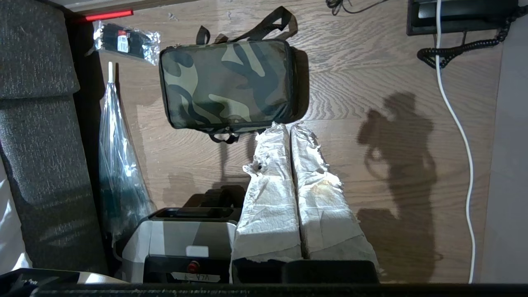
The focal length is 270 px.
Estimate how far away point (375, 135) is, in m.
0.746
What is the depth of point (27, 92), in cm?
65.9
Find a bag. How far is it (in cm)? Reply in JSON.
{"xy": [228, 78], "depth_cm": 62.1}
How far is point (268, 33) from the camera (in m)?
0.740
